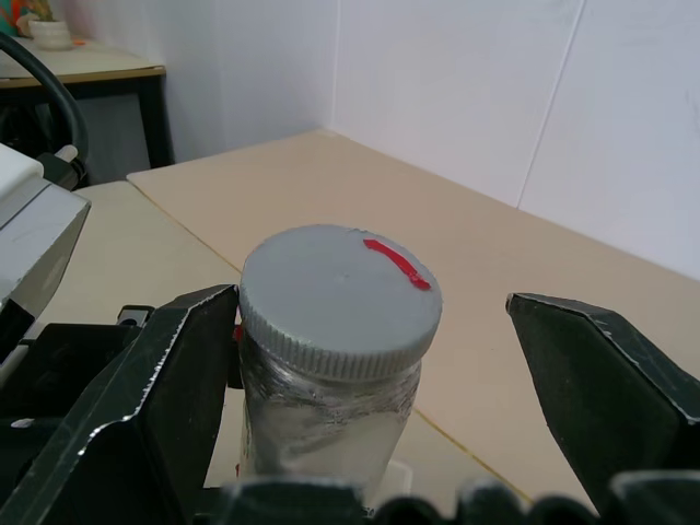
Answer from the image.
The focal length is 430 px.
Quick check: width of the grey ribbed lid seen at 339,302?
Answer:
~4.0 cm.
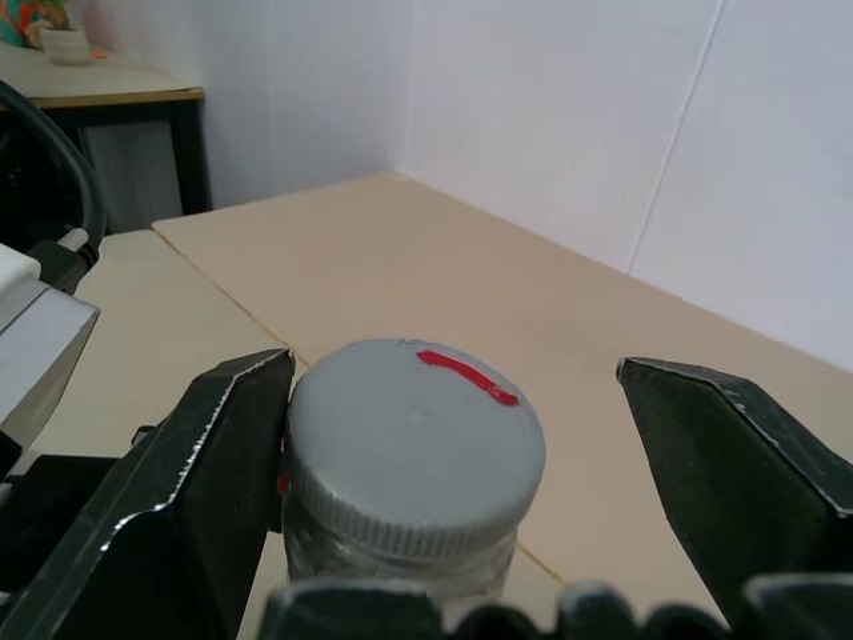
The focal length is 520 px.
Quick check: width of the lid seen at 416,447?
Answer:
~4.0 cm.
